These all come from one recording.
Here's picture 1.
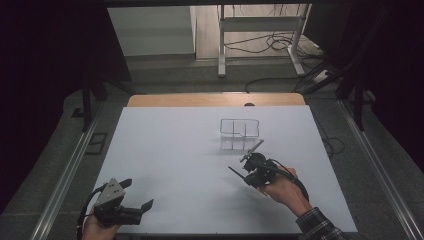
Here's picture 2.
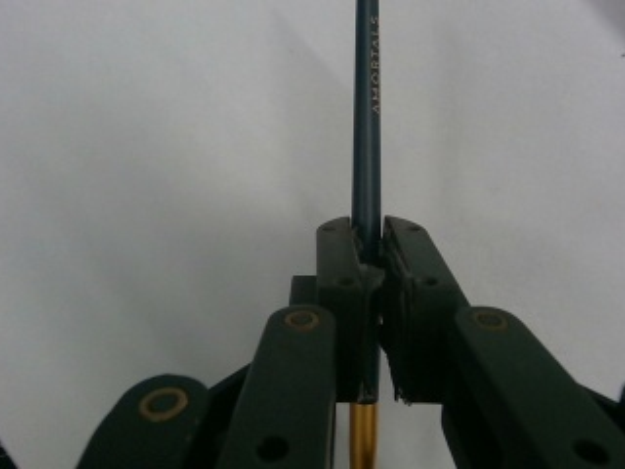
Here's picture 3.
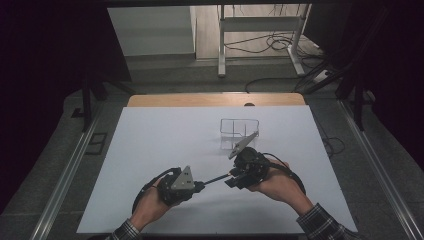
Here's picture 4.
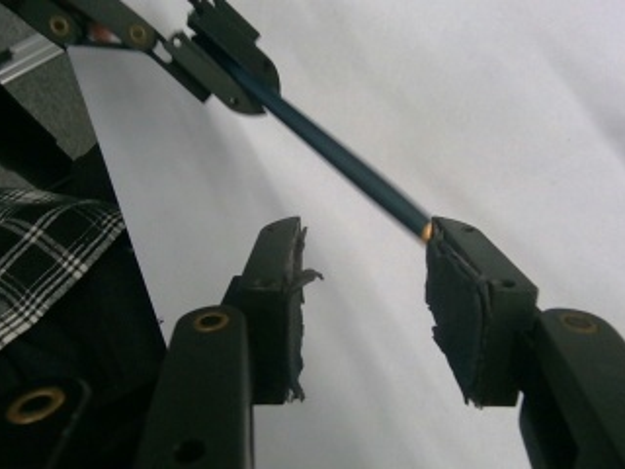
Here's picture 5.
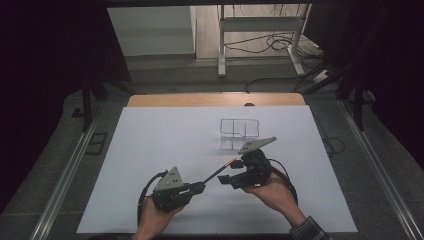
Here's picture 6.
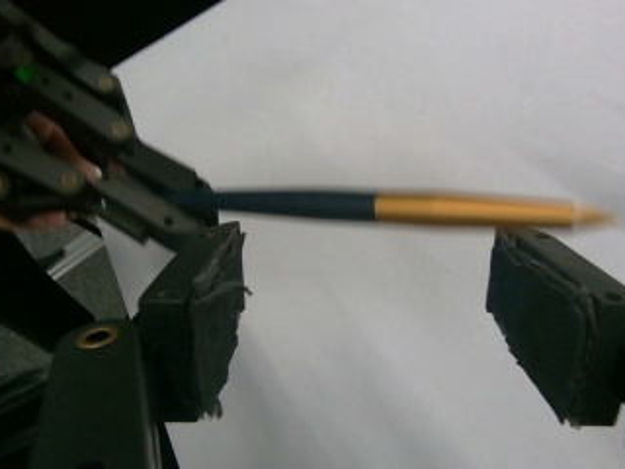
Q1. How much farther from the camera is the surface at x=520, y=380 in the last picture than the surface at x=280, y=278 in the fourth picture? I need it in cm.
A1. 11.8 centimetres

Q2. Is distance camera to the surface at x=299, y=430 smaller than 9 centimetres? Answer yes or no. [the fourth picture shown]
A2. No

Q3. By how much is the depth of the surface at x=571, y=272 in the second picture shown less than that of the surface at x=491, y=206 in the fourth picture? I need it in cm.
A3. 7.8 centimetres

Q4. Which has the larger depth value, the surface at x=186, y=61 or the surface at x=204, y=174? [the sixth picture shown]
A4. The surface at x=186, y=61

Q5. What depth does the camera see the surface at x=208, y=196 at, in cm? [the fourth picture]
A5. 24.8 centimetres

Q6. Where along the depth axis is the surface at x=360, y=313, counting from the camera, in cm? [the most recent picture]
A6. 23.5 centimetres

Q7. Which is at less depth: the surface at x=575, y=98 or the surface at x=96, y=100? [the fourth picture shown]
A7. The surface at x=575, y=98

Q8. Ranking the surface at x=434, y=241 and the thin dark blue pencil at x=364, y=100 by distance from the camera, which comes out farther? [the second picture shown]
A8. The surface at x=434, y=241

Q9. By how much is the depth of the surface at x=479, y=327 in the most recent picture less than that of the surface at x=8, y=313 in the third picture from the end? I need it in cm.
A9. 6.1 centimetres

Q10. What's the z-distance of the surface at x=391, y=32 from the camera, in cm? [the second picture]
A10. 14.9 centimetres

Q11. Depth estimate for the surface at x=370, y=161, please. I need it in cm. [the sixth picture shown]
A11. 28.5 centimetres

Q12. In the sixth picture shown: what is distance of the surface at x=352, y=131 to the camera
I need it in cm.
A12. 30.3 centimetres

